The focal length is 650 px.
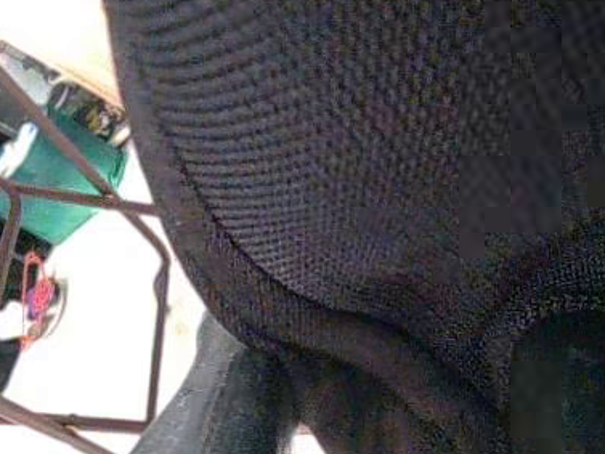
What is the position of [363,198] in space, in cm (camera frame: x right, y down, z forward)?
(0.6, -0.3, 6.5)

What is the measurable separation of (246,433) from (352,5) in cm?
4.3

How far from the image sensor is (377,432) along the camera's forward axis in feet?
0.312

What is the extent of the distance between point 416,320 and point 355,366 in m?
0.011

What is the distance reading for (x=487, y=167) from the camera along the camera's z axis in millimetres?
63

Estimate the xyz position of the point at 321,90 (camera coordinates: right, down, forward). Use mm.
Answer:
(2, -12, 59)

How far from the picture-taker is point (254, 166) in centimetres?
6.5

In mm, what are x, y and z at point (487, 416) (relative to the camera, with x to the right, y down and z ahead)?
(25, 26, 84)

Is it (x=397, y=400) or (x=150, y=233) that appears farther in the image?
(x=150, y=233)

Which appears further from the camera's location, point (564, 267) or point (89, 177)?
point (89, 177)

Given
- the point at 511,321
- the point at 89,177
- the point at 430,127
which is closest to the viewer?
the point at 430,127

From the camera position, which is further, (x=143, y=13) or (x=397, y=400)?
(x=397, y=400)

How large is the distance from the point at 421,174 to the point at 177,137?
0.025 meters

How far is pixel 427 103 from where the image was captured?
5.8cm

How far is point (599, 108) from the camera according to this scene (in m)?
0.060

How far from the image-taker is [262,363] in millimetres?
79

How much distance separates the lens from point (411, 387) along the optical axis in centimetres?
8.6

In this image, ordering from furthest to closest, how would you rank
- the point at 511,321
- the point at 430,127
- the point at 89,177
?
the point at 89,177 → the point at 511,321 → the point at 430,127

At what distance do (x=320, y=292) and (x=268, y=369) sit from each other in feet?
0.040

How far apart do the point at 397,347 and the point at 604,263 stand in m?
0.028

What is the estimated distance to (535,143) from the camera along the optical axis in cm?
6.2

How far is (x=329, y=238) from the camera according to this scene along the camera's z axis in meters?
0.069
